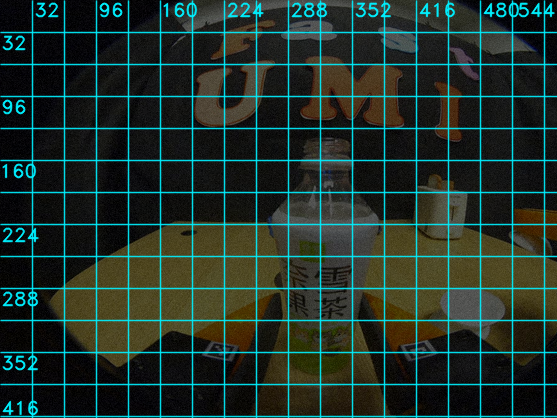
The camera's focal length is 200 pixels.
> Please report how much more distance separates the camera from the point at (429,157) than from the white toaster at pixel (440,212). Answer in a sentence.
Measured from the camera, the point at (429,157) sits behind the white toaster at pixel (440,212) by 11.2 centimetres.
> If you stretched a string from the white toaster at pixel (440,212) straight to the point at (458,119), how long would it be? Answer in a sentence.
Measured point to point, the white toaster at pixel (440,212) and the point at (458,119) are 48.3 centimetres apart.
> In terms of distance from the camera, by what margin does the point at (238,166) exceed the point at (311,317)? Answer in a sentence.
Along the viewing axis, the point at (238,166) lies beyond the point at (311,317) by 53.5 centimetres.
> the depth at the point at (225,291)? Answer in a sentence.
In this image, the depth of the point at (225,291) is roughly 28.9 centimetres.
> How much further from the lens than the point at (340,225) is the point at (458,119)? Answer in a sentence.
Compared with the point at (340,225), the point at (458,119) is farther from the lens by 36.8 centimetres.
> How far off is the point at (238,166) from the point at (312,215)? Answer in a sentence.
Between the point at (312,215) and the point at (238,166), the distance is 59.1 centimetres.
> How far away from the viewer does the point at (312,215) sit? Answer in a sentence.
The point at (312,215) has a depth from the camera of 9.5 centimetres.
